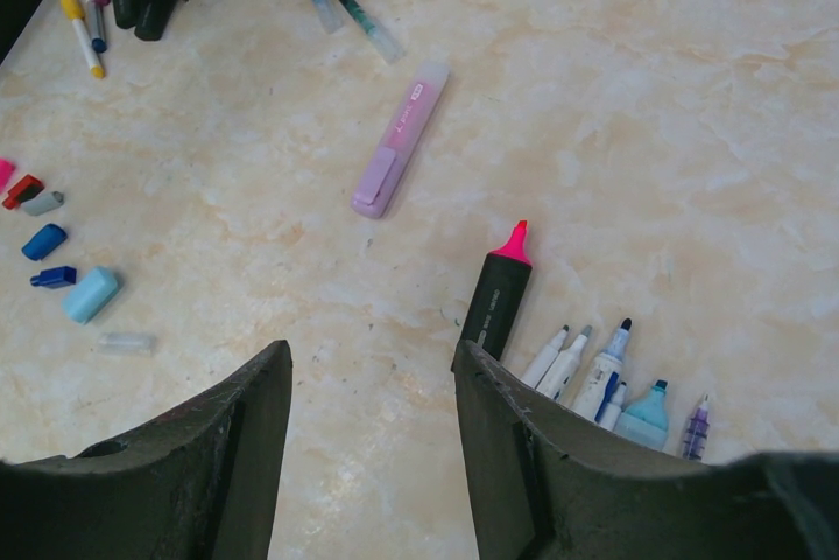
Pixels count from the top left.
I need to move sideways to line up with the uncapped pink-tipped highlighter at (499, 298), and the move is 6.8 cm to the right.
From the viewpoint of this photo, the uncapped pink-tipped highlighter at (499, 298) is 28.9 cm away.
